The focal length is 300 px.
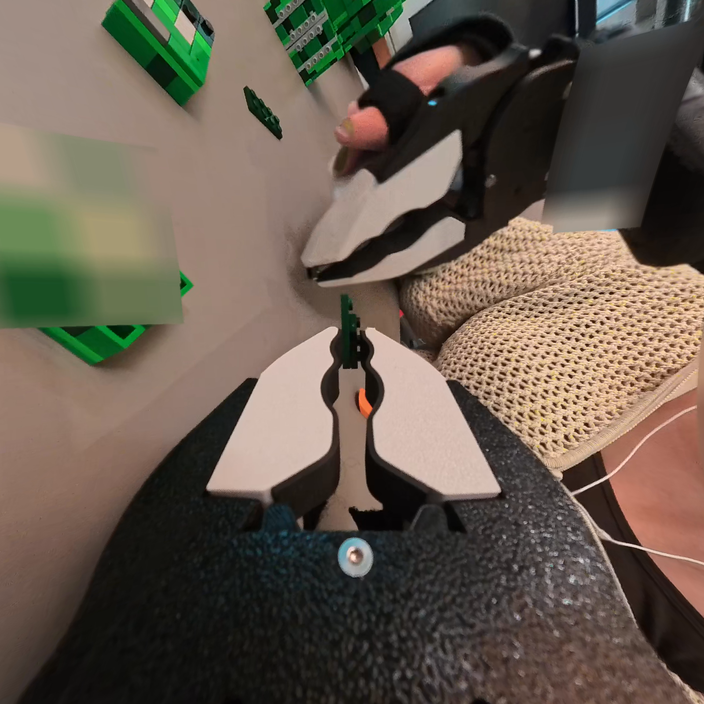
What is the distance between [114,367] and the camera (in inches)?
3.33

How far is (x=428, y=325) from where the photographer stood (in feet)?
1.28

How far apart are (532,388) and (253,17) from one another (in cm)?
39.2

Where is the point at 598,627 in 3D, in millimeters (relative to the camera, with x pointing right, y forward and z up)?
(38, 45, -42)

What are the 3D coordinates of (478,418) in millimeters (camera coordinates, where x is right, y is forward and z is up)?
(35, 82, -18)

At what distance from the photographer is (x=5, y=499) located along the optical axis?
0.198 feet

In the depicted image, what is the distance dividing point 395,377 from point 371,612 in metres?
0.06

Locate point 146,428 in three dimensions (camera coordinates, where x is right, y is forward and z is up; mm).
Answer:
(-61, 87, -23)

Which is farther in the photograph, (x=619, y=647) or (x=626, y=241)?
(x=626, y=241)

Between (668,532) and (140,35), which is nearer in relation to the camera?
(140,35)

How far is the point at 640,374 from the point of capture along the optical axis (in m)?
0.24

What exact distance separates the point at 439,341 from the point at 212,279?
1.047 ft

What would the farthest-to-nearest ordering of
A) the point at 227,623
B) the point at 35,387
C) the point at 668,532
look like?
the point at 668,532
the point at 35,387
the point at 227,623

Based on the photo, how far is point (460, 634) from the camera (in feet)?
0.14

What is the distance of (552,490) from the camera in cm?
6.4

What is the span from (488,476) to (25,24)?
0.602 feet

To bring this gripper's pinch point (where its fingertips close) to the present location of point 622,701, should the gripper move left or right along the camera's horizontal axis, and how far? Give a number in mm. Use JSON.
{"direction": "right", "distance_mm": 33}

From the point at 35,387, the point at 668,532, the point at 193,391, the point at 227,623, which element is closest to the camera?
the point at 227,623

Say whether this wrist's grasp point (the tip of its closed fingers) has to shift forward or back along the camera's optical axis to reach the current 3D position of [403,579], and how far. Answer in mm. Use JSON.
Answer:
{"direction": "back", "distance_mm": 97}

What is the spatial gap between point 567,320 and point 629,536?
18.2cm

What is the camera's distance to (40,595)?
0.199 feet

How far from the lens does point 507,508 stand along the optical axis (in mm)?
61

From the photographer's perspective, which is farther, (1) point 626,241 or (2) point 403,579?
(1) point 626,241

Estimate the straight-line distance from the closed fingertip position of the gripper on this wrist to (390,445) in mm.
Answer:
78

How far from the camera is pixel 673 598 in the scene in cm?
21.7

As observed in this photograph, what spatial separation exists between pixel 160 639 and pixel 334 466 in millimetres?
40

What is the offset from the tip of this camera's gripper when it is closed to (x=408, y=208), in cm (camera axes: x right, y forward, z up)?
(2.8, 0.4, 6.3)
